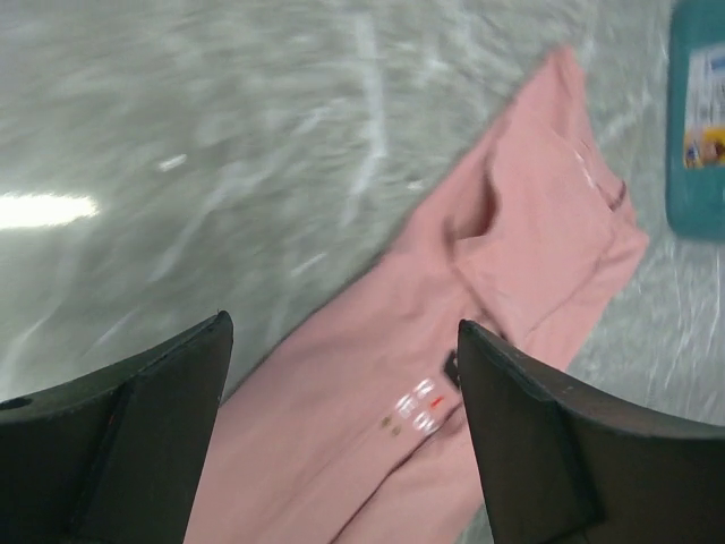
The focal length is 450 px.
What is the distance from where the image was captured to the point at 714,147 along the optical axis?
494 mm

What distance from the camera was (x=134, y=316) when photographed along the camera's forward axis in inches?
9.75

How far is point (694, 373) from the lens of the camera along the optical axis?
639mm

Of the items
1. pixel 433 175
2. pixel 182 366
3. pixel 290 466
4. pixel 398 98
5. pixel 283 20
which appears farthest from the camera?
pixel 433 175

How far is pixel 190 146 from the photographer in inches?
10.01

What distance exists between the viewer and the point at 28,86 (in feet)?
0.709

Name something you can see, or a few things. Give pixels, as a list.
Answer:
- white label (708, 119)

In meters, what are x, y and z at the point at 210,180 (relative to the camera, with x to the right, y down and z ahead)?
(-0.089, -0.056, 0.262)

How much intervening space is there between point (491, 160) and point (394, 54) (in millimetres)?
121

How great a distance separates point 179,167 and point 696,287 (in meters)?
0.689

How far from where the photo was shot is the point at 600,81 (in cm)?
46.3

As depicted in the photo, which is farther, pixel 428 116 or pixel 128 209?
pixel 428 116

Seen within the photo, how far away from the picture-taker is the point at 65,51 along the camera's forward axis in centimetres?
22.3

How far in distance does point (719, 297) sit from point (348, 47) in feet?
2.249

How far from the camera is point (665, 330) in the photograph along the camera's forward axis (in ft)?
1.905

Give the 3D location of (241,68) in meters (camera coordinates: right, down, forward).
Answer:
(-0.073, -0.126, 0.269)

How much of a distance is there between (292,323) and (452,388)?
164 mm

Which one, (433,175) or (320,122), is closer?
(320,122)
